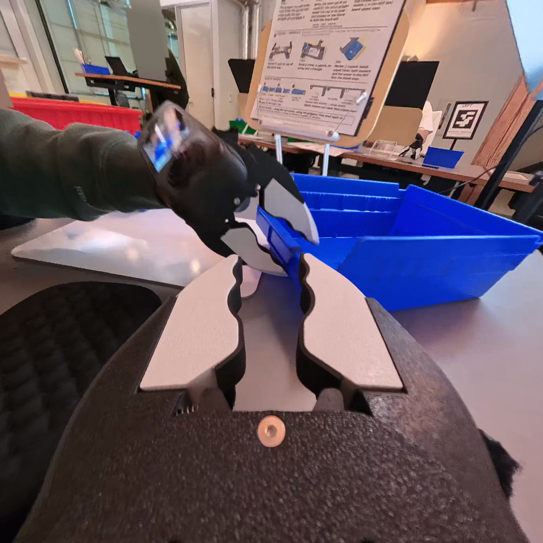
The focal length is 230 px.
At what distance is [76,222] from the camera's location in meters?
0.373

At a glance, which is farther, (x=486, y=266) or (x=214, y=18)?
(x=214, y=18)

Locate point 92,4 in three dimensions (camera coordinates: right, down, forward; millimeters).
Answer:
(-3485, -5177, 4425)

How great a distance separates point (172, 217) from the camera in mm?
427

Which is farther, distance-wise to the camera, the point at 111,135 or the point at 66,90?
the point at 66,90

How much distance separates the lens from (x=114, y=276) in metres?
0.275

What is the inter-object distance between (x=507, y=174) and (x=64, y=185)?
2293 millimetres

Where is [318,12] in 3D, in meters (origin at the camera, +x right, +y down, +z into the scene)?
(0.098, -0.544, 0.479)

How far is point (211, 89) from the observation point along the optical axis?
4.741 m

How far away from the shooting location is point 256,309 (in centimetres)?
25.6

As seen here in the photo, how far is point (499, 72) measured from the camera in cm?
429.2

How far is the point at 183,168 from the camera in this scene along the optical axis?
10.6 centimetres

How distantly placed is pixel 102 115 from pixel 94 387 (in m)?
1.097

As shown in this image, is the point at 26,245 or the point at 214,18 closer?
the point at 26,245

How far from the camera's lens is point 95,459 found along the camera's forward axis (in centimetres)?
4.9

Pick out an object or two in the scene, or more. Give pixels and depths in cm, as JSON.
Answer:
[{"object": "blue plastic bin", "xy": [411, 258], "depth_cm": 20.4}, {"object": "white whiteboard", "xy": [117, 249], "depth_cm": 32.1}, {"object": "instruction sheet", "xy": [317, 65], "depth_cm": 49.6}, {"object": "red bin", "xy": [73, 113], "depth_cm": 74.7}]

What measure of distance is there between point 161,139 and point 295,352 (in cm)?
19.2

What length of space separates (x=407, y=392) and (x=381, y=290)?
181 mm
